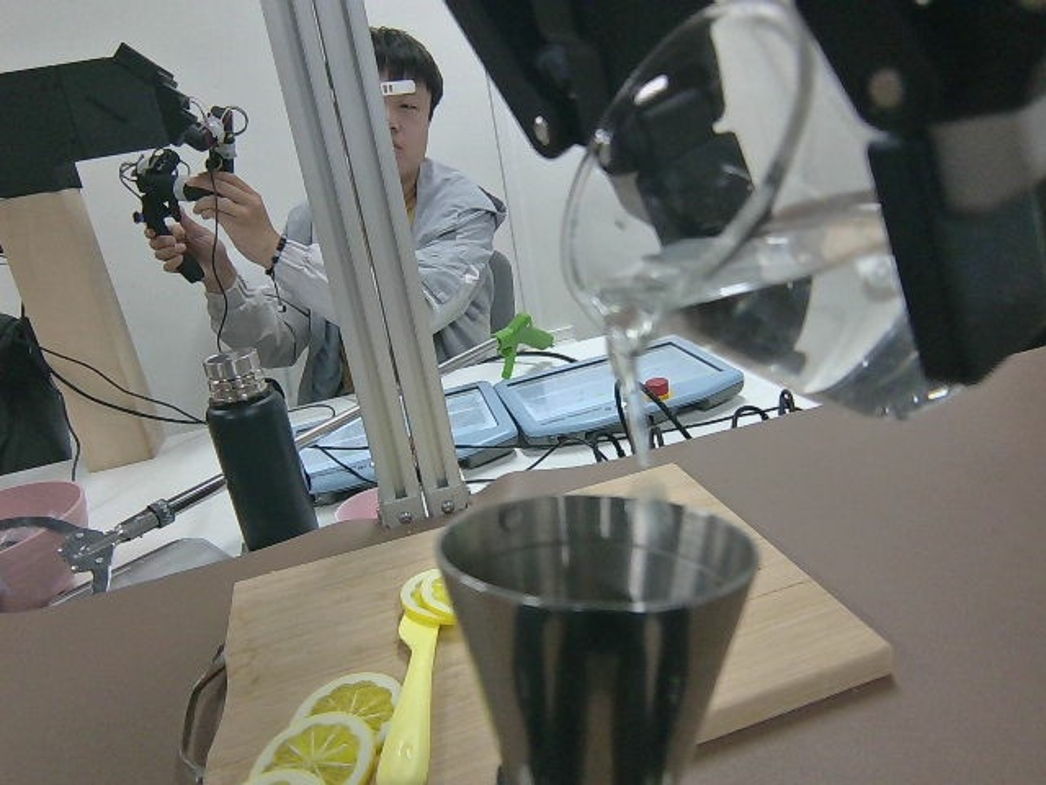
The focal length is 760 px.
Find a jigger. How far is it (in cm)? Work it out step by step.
Pixel: (600, 679)
Edges: (466, 640), (729, 640)
Span in the image = 729 - 466 = 263 px
Real span ~ 3.9 cm
Distance = focal length * real span / span in the image = 760 * 3.9 / 263 = 11.3 cm
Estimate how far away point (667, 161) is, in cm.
13.7
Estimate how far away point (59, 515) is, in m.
0.79
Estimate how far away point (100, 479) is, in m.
1.07
